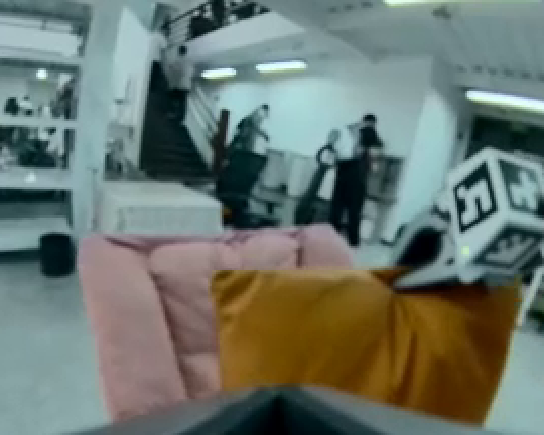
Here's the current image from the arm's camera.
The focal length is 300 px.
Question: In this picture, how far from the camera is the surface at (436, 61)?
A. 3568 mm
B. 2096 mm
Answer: A

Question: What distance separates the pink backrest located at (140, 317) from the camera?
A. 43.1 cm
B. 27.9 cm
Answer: A

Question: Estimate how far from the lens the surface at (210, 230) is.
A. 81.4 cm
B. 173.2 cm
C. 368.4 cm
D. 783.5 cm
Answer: B

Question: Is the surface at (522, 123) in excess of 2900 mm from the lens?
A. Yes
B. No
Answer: A

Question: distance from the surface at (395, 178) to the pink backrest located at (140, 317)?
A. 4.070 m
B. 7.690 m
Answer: A

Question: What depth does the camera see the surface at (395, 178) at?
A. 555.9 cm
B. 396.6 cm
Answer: B

